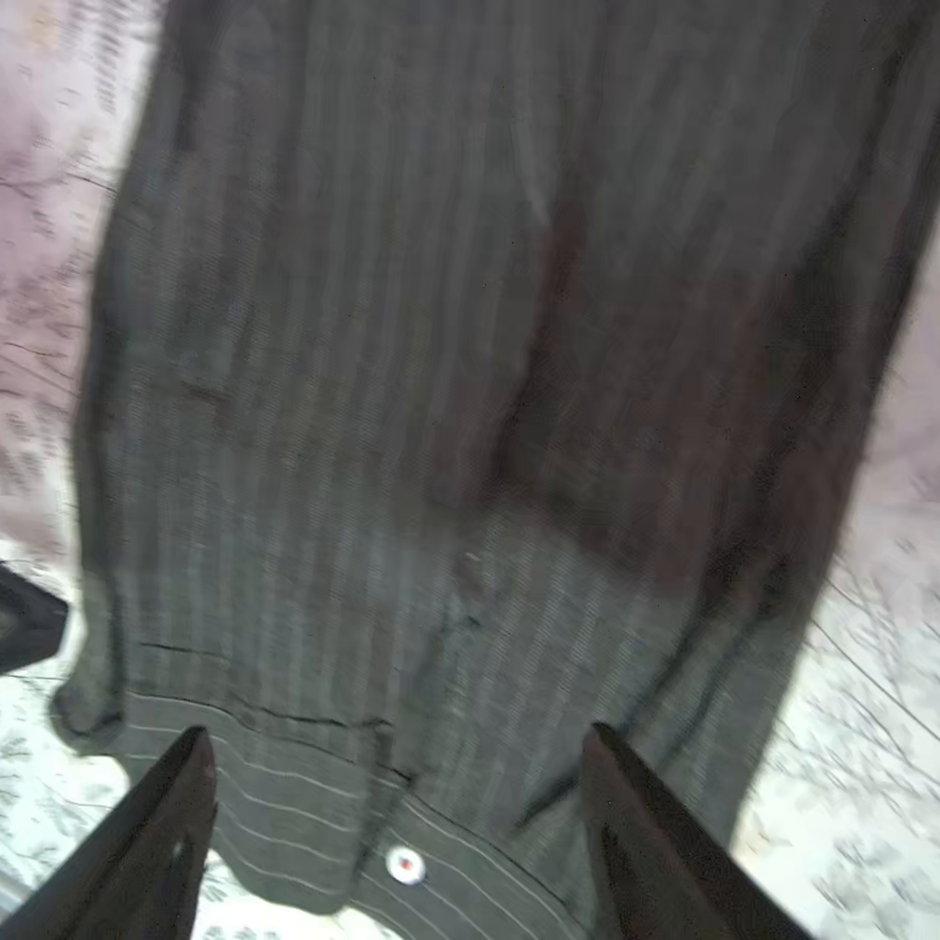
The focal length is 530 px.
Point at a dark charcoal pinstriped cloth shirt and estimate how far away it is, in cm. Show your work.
Pixel: (508, 259)
Endpoints: (94, 300), (842, 508)
Size in pixels = sqrt((842 - 94)**2 + (508 - 300)**2) = 776 px
Actual size ~ 25.0 cm
Depth = focal length * actual size / size in pixels = 530 * 25.0 / 776 = 17.1 cm
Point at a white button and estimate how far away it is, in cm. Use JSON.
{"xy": [403, 863], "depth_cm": 18.5}
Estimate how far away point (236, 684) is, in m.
0.191
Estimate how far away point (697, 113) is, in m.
0.150
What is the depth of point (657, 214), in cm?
15.5
